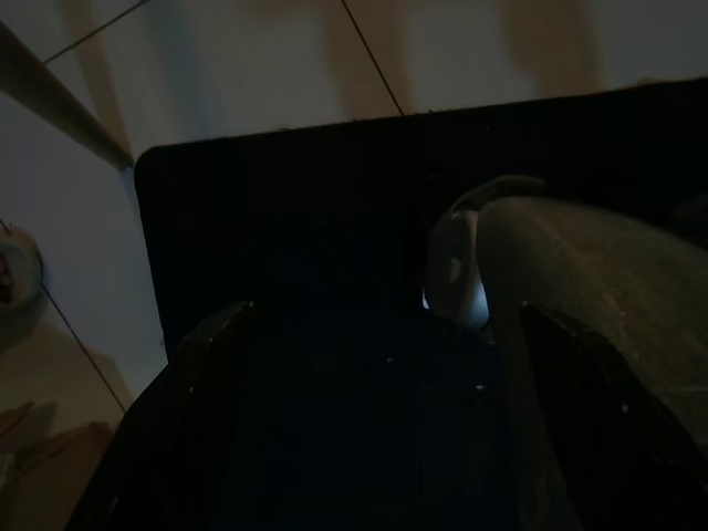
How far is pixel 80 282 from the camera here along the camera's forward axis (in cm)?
67.9

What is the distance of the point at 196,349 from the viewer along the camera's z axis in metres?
0.082

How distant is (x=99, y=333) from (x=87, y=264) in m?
0.107

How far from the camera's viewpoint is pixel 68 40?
632 mm

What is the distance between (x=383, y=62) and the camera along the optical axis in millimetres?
648

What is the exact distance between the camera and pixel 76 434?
65.4 cm

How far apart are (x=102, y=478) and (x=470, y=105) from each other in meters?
0.677

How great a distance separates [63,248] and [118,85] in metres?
0.253

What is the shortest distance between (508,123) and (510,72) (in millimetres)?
71

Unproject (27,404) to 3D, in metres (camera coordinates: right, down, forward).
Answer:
(-0.467, 0.196, 0.619)

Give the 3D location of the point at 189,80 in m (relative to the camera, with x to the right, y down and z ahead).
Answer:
(-0.251, -0.261, 0.644)

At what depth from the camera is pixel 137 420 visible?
0.070 metres

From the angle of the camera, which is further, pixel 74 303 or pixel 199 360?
pixel 74 303

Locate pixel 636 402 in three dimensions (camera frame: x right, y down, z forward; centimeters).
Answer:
(4.4, 2.3, 7.3)

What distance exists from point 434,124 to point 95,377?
0.648 metres

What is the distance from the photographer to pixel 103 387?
2.312ft

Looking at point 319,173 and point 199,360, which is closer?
point 199,360

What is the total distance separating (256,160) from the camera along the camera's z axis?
2.176 ft

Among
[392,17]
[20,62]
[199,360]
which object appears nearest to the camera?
[199,360]

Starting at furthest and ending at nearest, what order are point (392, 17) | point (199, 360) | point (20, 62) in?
point (392, 17), point (20, 62), point (199, 360)

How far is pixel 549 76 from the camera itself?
65.7cm

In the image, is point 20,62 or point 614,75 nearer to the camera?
point 20,62

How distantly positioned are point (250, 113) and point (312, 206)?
0.160 metres
